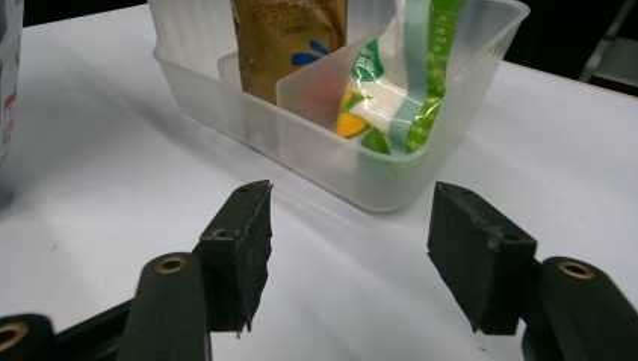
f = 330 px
What is the depth value of pixel column 356, row 38? 28.0 cm.
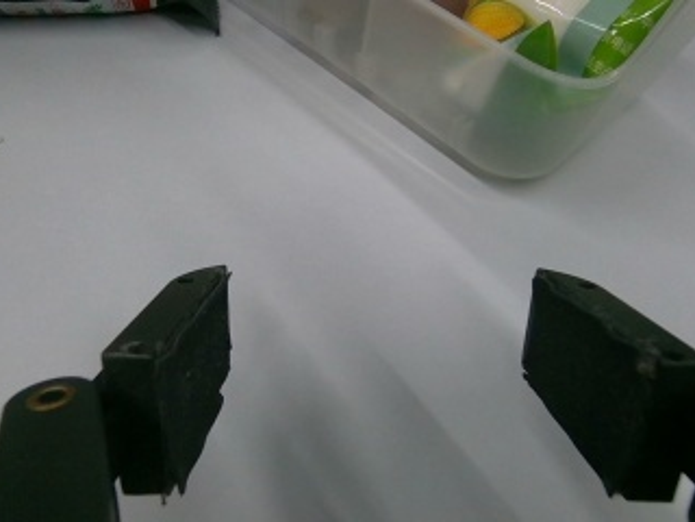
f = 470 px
What is the depth value of pixel column 320, row 407? 12.5 cm.
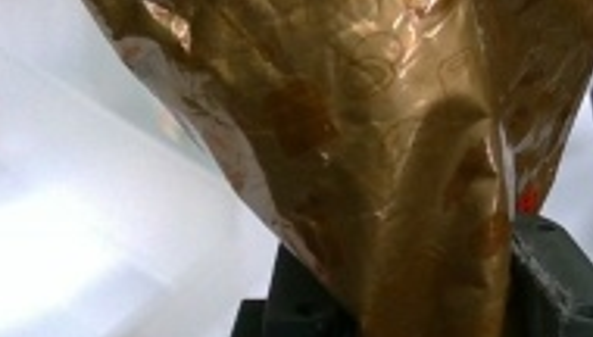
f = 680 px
What is the depth value of pixel column 438, row 14? 7.1 cm.
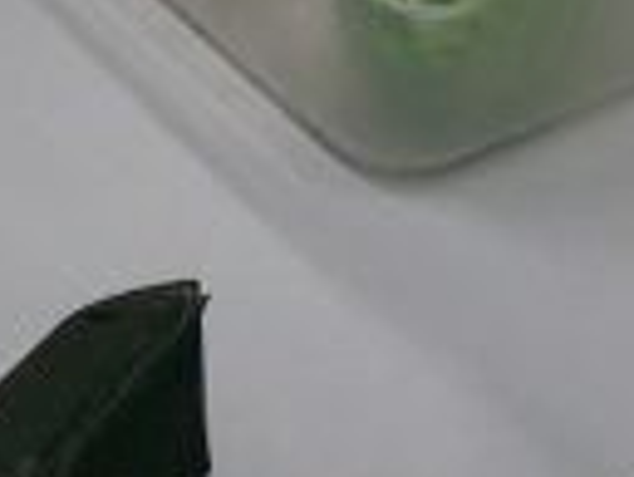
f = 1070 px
What is the depth value of pixel column 351, row 292? 22.6 cm.
